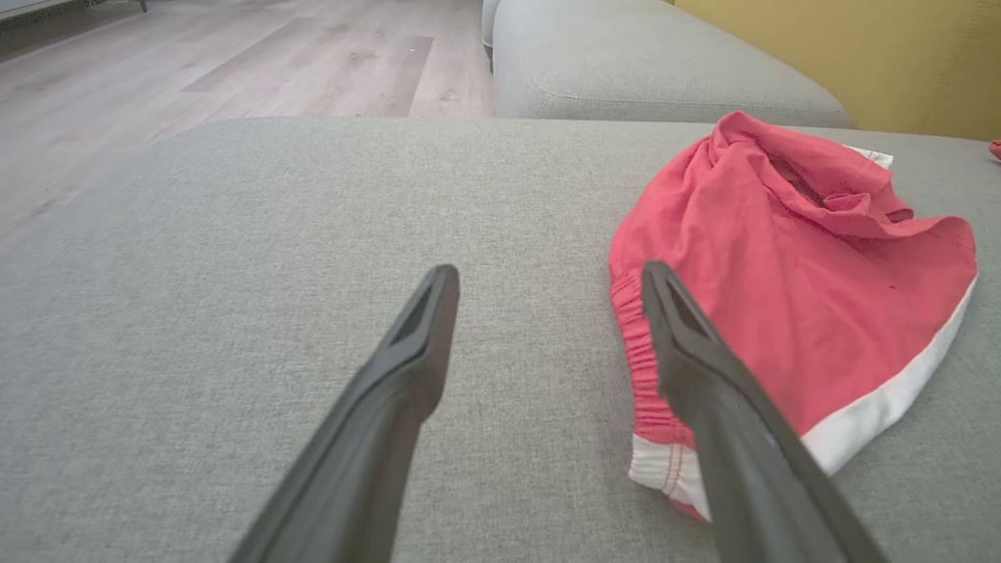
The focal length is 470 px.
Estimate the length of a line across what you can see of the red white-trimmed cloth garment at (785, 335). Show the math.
True size ≈ 16.0 cm
Opposite edges: (623, 223), (902, 416)
Size in pixels = √((902 − 623)² + (416 − 223)²) = 339 px
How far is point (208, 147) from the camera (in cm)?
39.4
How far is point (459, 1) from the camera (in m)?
3.26
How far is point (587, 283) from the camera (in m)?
0.27
